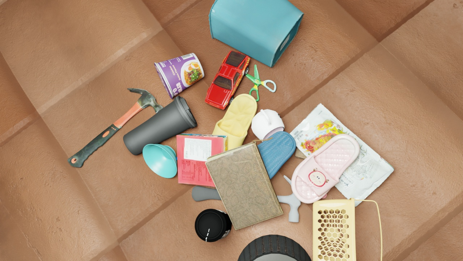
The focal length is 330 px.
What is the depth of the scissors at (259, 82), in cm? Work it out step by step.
Opposite edges: (253, 66), (276, 88)
Physical size across the line of sight: about 9.8 cm
Size in pixels = sqrt((276 - 253)^2 + (88 - 66)^2) = 32 px
Depth = focal length * physical size / size in pixels = 330 * 9.8 / 32 = 101.1 cm
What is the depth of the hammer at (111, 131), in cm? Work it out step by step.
Opposite edges: (67, 160), (154, 97)
Physical size across the line of sight: about 33.9 cm
Size in pixels = sqrt((154 - 67)^2 + (160 - 97)^2) = 107 px
Depth = focal length * physical size / size in pixels = 330 * 33.9 / 107 = 104.6 cm
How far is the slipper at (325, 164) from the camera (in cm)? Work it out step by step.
Opposite edges: (351, 136), (297, 198)
Physical size across the line of sight: about 21.8 cm
Size in pixels = sqrt((351 - 297)^2 + (198 - 136)^2) = 82 px
Depth = focal length * physical size / size in pixels = 330 * 21.8 / 82 = 87.7 cm
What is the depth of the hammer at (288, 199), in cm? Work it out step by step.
Opposite edges: (191, 190), (299, 213)
Physical size across the line of sight: about 31.4 cm
Size in pixels = sqrt((299 - 191)^2 + (213 - 190)^2) = 110 px
Depth = focal length * physical size / size in pixels = 330 * 31.4 / 110 = 94.2 cm
